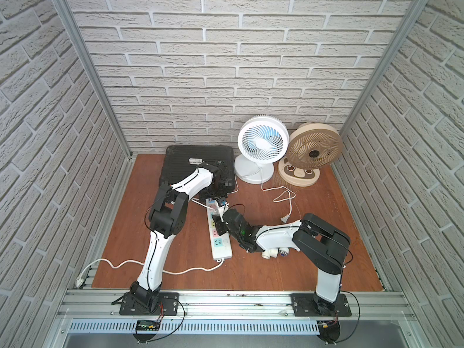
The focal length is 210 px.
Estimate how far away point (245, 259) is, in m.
0.862
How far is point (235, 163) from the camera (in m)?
1.131
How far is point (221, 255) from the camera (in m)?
0.847
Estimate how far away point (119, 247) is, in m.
0.890
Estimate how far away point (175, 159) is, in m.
1.103
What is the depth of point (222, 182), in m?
1.015
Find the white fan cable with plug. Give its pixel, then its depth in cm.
(285, 220), 94.3 cm
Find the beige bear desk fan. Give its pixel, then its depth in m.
(312, 147), 0.920 m
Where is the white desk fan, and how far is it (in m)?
(262, 145), 0.938 m
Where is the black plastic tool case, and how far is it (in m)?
(179, 160), 1.088 m
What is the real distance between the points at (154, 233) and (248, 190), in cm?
58.6
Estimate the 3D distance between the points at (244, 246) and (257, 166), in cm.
51.7
